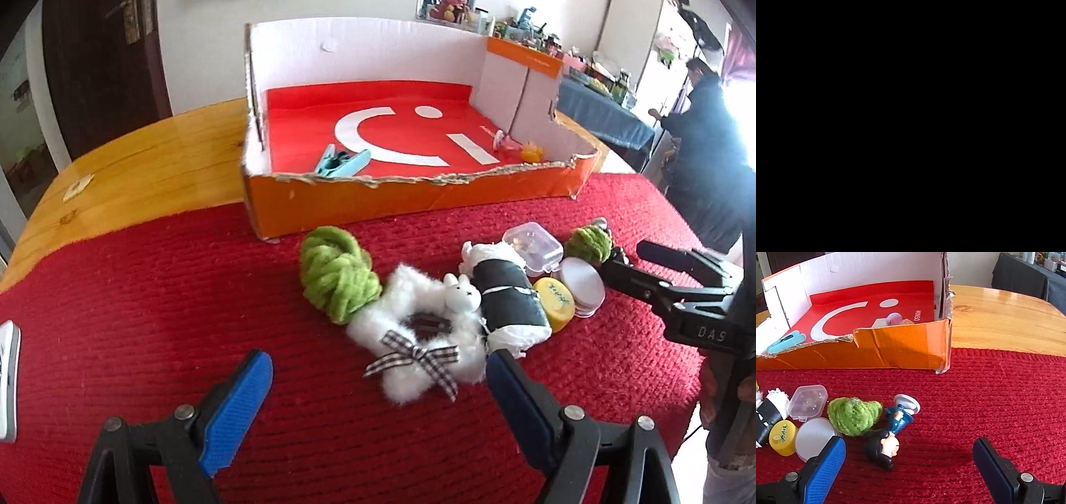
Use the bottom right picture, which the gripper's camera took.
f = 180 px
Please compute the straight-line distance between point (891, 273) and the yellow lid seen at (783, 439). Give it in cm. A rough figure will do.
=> Estimated: 30 centimetres.
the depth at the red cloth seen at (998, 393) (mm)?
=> Around 149 millimetres.
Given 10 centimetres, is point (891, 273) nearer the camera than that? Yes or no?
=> no
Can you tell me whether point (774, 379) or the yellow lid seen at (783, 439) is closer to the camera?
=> I'd say the yellow lid seen at (783, 439).
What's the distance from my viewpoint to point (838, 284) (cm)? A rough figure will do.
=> I'd say 30 centimetres.
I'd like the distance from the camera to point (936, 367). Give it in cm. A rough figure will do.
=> Maybe 17 centimetres.
